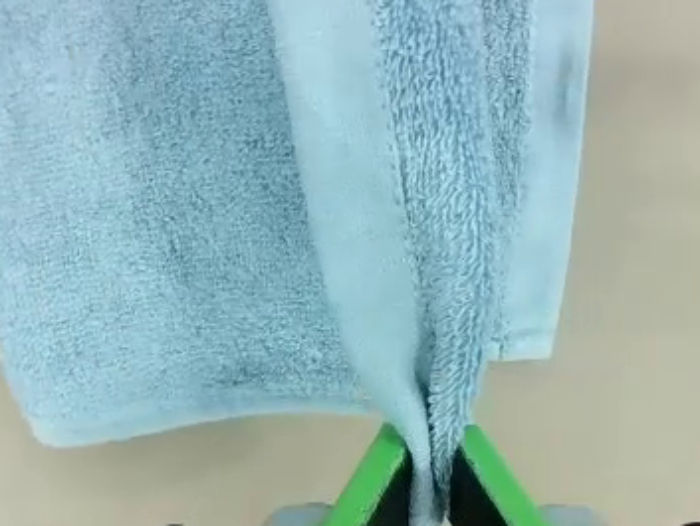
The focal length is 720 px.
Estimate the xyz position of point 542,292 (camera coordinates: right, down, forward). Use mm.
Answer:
(58, 9, 211)

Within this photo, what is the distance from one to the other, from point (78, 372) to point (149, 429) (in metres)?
0.027

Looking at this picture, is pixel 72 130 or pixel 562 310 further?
pixel 562 310

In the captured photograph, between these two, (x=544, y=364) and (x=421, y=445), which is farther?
(x=544, y=364)

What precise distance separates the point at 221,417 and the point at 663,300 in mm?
145

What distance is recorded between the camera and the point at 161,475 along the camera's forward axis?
0.698ft

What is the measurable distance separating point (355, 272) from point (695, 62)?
0.127 metres

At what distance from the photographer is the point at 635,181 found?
204mm

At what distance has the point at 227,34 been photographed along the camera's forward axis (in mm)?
169

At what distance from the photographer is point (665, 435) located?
244 millimetres

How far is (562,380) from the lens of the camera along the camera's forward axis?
22.5 centimetres

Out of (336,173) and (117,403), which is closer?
(336,173)

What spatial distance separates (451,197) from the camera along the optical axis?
0.145 m

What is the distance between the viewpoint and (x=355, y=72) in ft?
0.465

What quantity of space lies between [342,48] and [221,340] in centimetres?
9.1

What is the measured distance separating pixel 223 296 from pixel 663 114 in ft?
0.452

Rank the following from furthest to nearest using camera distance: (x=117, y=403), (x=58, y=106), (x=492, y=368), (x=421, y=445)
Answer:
(x=492, y=368) > (x=117, y=403) > (x=58, y=106) > (x=421, y=445)

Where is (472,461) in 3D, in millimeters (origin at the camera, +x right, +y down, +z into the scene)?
(23, 37, 130)

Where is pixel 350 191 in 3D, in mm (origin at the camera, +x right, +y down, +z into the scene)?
(0, -15, 148)

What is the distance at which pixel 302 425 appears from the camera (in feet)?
0.702

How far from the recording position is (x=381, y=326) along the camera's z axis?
0.481 ft

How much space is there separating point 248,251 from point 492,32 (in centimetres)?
8.6

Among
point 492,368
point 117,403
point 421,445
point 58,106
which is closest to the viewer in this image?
point 421,445
